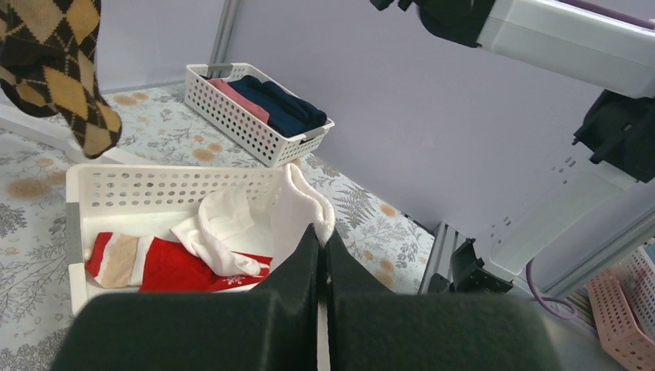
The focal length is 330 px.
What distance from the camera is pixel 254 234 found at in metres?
0.528

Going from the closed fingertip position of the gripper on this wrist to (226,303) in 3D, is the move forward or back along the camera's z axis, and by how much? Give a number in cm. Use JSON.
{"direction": "back", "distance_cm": 11.5}

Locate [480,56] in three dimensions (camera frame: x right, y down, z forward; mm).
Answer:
(311, -272, 675)

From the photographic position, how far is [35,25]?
0.912 ft

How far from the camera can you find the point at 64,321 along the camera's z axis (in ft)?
1.085

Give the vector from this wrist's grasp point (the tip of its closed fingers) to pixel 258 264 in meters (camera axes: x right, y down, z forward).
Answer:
(-0.097, 0.087, 0.314)

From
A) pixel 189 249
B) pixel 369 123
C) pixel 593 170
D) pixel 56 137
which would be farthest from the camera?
pixel 369 123

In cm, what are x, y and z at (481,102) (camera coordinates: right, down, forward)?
(32.6, -18.5, 70.5)

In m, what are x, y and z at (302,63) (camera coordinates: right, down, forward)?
(-0.067, -0.314, 0.832)

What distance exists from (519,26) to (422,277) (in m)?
0.457

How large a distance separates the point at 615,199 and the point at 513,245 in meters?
0.405

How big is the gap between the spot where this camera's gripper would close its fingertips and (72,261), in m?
0.276

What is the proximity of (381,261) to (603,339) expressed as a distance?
0.530 meters

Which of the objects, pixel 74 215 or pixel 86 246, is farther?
pixel 86 246

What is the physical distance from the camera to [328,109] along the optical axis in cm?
84.7

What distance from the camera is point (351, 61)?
783 millimetres

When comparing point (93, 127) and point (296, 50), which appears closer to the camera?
point (93, 127)

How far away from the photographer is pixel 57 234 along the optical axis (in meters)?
0.395

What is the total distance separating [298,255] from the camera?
107 mm

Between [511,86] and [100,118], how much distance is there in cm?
70.7

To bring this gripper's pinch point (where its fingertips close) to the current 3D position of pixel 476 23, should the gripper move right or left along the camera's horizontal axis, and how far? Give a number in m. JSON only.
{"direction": "right", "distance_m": 0.139}

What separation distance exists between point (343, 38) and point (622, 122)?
58.0cm

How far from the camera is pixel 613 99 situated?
364 millimetres

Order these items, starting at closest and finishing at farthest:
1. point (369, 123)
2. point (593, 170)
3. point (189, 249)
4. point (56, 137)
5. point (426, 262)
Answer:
point (593, 170) < point (189, 249) < point (56, 137) < point (426, 262) < point (369, 123)

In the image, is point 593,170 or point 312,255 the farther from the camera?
point 593,170

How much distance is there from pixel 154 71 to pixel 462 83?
0.689 m

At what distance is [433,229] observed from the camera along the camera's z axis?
83.3 centimetres
